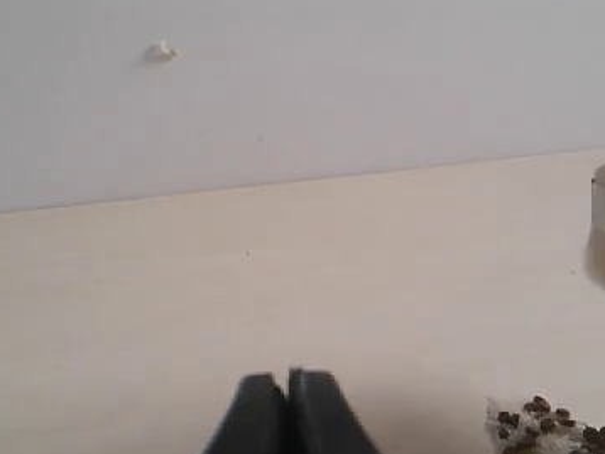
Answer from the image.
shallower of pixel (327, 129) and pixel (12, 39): pixel (12, 39)
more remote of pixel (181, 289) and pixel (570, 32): pixel (570, 32)
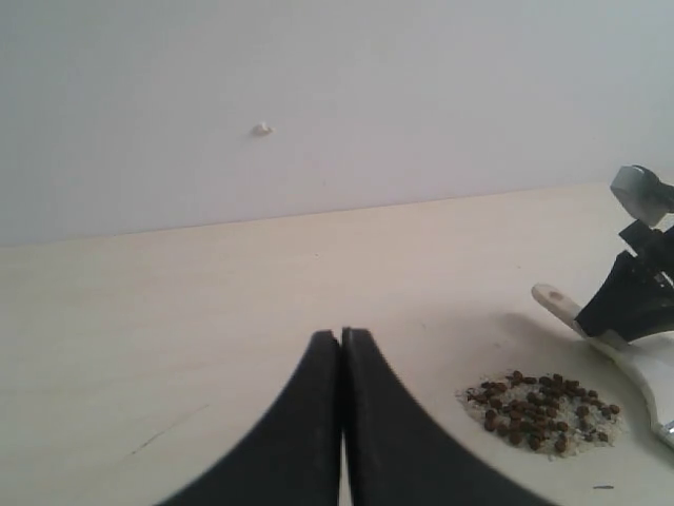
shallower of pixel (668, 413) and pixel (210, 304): pixel (668, 413)
